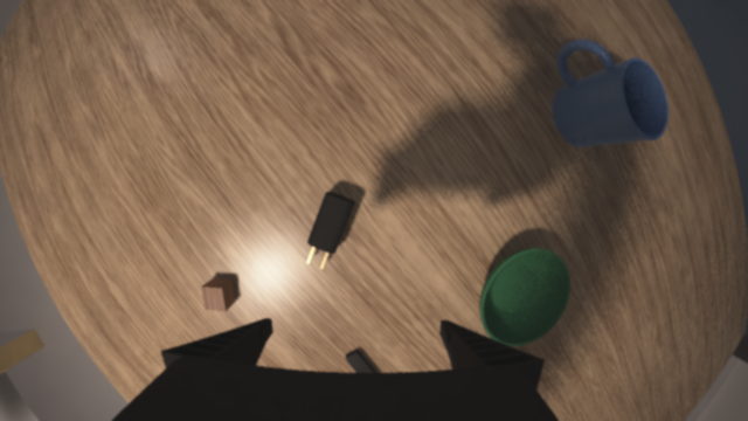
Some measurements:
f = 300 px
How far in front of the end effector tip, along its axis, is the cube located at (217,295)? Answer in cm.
10.6 centimetres along the approach axis.
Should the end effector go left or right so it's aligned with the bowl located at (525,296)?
That's right.
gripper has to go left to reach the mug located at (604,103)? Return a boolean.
False
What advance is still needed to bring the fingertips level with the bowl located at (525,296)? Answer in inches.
5.3 inches forward.
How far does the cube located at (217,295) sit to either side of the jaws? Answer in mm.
For the cube located at (217,295): 137 millimetres to the left.
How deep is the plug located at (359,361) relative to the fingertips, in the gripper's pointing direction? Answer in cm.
Estimated 12.5 centimetres.
